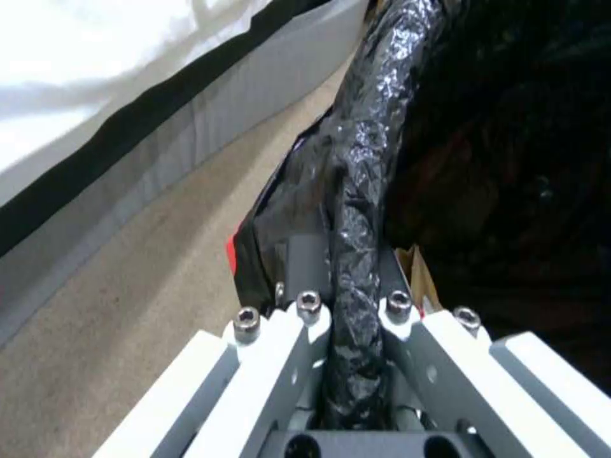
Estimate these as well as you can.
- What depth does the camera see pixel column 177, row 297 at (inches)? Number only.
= 21.9
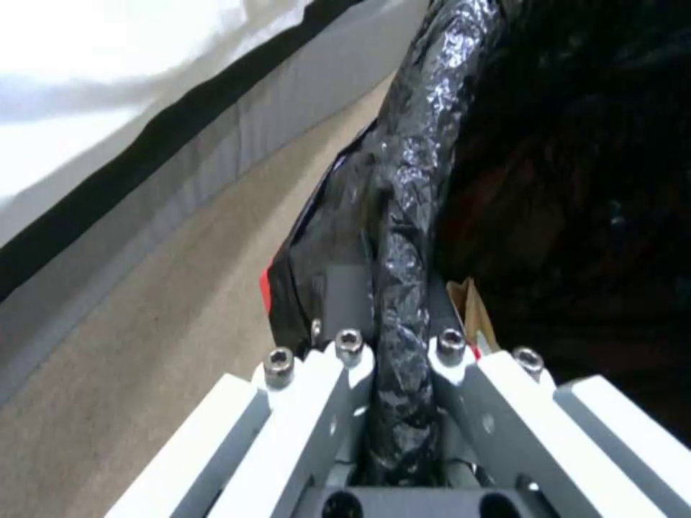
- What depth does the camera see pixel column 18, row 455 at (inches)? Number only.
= 16.9
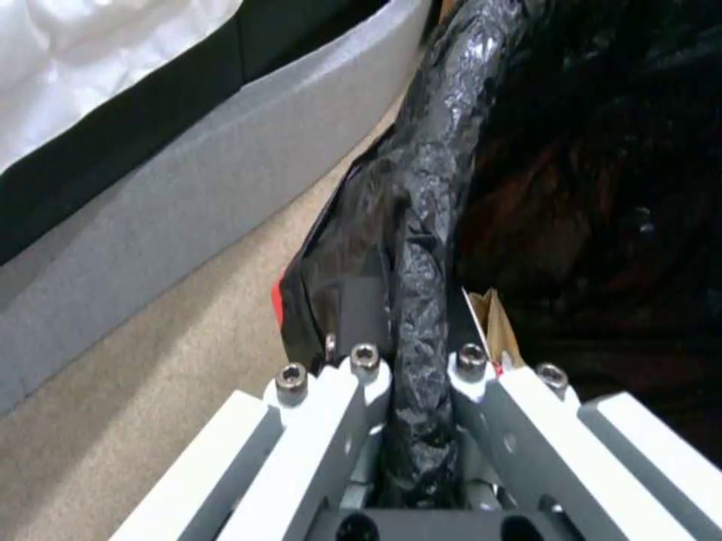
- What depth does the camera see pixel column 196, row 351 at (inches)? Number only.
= 20.5
